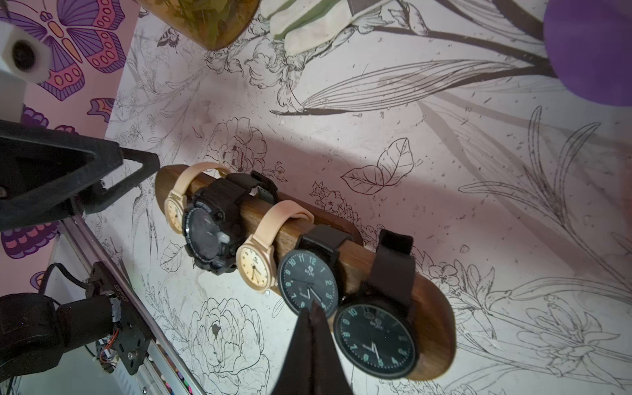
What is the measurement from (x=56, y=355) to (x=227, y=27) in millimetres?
466

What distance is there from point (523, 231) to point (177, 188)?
0.26 m

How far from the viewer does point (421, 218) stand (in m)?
0.18

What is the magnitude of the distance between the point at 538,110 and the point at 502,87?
28mm

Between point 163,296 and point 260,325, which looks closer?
point 260,325

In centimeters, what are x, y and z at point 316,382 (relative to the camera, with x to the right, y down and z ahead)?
(0.2, 4.8, 6.1)

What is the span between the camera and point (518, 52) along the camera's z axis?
16.3 cm

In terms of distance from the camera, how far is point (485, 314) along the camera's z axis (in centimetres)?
16.1

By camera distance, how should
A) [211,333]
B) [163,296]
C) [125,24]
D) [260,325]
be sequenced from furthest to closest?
[125,24] → [163,296] → [211,333] → [260,325]

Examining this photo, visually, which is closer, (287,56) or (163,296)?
(287,56)

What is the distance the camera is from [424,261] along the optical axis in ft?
0.59

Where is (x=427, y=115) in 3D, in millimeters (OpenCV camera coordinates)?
(99, -62, 188)

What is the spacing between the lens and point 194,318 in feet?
0.98

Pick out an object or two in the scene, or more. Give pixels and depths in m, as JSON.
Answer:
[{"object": "black watch", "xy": [374, 340], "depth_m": 0.106}, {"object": "beige watch", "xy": [254, 270], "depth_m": 0.146}, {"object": "stand", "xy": [436, 318], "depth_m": 0.102}]

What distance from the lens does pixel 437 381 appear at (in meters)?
0.17

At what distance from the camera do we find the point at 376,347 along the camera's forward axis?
0.351ft

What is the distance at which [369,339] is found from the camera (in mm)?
108

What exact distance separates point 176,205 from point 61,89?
20.14 inches
